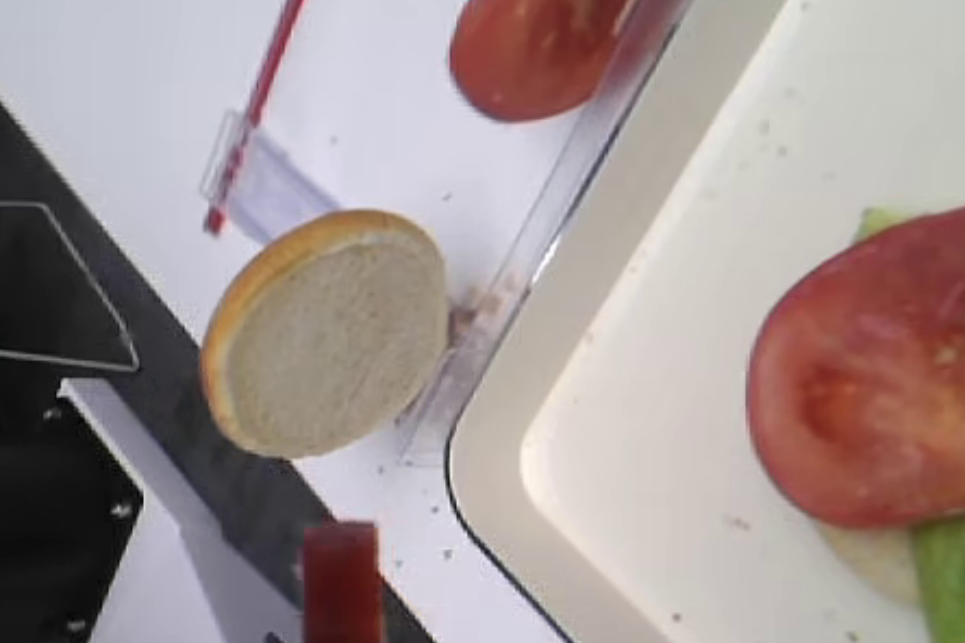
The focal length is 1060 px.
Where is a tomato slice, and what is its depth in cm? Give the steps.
Location: (892, 366)
Endpoints: (891, 229), (891, 526)
Span in pixels = 526 - 229 = 297 px
Real span ≈ 6.4 cm
Depth = focal length × real span / span in pixels = 1060 × 6.4 / 297 = 22.8 cm
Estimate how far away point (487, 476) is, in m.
0.331
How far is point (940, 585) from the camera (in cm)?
22.8
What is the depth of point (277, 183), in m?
0.419
